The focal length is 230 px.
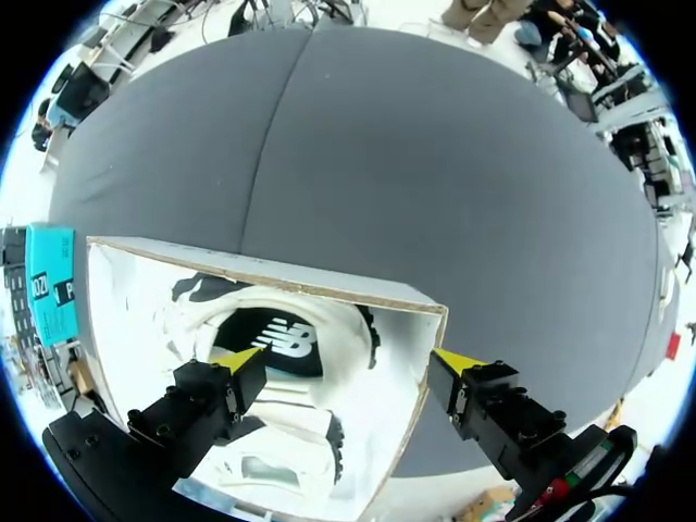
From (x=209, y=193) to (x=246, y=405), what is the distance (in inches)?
9.36

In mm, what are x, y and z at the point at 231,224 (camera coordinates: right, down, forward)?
(-128, -46, 225)

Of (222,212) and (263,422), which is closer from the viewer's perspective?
(263,422)

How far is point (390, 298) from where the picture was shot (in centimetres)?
12.6

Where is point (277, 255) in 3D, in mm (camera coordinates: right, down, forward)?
(-72, -12, 225)

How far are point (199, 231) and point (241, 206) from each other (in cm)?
6.4

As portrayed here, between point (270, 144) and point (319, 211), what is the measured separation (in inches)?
3.92

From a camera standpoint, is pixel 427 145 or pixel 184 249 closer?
pixel 184 249

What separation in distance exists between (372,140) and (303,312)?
18.6cm

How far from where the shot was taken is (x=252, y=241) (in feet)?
0.738

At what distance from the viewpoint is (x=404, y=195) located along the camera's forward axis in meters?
0.217

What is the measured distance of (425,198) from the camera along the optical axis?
217 millimetres

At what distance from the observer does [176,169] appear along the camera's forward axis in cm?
22.3

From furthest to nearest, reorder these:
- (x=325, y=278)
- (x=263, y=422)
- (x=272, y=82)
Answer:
(x=272, y=82) > (x=263, y=422) > (x=325, y=278)

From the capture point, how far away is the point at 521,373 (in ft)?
0.737

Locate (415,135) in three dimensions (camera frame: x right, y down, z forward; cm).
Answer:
(7.3, -14.3, 21.3)

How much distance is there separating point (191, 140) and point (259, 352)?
294mm

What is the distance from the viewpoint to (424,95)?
209mm

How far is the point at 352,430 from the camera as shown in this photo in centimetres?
22.6

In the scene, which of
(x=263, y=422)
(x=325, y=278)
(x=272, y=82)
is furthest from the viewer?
(x=272, y=82)

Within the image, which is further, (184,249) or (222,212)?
(222,212)

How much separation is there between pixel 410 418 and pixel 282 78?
377mm

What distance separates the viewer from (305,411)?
218 millimetres
